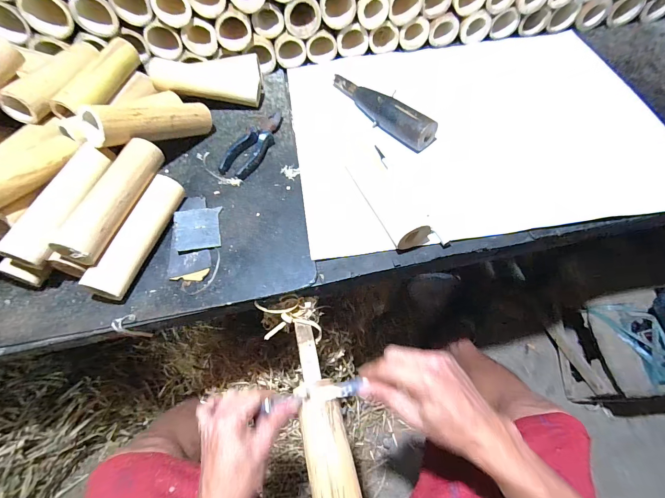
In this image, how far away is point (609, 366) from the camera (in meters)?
0.696

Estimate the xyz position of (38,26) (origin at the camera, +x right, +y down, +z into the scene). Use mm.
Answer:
(-480, -363, 510)

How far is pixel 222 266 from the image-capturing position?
430mm

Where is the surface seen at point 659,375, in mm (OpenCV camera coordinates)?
(677, 263, 659)

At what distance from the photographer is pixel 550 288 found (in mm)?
888

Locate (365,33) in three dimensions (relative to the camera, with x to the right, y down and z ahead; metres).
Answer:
(0.065, -0.427, 0.625)

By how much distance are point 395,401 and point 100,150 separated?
50.4 cm

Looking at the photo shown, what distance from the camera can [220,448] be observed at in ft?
1.052

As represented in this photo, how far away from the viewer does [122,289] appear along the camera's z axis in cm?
39.7

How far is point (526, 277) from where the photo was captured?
0.935 metres

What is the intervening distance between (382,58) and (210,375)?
0.786 metres

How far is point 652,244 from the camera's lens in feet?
2.754

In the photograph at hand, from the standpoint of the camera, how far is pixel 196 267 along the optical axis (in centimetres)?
43.1

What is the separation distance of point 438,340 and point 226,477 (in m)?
0.793

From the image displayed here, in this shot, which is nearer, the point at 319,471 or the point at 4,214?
the point at 319,471

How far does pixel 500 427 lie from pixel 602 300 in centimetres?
69.2

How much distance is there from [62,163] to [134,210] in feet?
0.403

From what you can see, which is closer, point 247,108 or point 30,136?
point 30,136

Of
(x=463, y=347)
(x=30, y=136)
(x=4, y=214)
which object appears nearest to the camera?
(x=4, y=214)

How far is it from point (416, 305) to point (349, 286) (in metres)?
0.341

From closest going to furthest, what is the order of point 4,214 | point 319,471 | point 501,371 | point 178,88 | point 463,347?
1. point 319,471
2. point 4,214
3. point 178,88
4. point 501,371
5. point 463,347

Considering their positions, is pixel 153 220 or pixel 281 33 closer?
pixel 153 220

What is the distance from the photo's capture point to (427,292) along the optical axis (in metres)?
1.001
